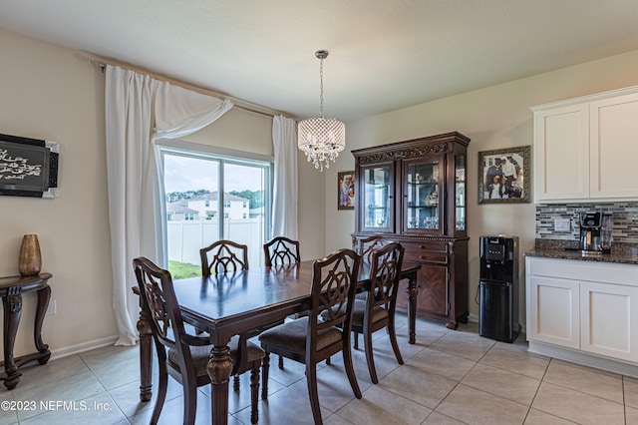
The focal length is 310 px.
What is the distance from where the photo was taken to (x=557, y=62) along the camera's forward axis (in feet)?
9.66

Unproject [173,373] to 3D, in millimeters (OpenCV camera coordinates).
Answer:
(-784, 870, 1684)

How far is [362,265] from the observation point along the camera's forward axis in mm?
2781

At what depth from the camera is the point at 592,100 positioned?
2.65 m

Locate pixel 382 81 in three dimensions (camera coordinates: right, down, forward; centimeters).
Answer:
(68, -141, 336)

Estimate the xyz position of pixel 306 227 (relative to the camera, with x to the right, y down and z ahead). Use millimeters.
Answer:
(-193, 239, 4820)

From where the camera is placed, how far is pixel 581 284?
2.51 m

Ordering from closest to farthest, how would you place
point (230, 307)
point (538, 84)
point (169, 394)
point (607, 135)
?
point (230, 307) → point (169, 394) → point (607, 135) → point (538, 84)

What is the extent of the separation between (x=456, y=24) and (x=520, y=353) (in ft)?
9.20

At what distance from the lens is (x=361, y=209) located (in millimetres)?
4188

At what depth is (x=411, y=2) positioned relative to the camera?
2.11 meters

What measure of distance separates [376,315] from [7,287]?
2657 mm

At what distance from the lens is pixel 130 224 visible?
9.68ft

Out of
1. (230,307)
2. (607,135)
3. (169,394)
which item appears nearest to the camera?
(230,307)

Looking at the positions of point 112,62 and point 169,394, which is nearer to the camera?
point 169,394

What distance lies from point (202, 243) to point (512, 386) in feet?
10.6

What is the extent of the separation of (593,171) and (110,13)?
401cm

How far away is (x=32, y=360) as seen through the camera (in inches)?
96.7

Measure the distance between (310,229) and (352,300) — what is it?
2.86 m

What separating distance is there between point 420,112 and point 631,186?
2245mm

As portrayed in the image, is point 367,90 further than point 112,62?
Yes

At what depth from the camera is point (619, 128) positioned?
101 inches
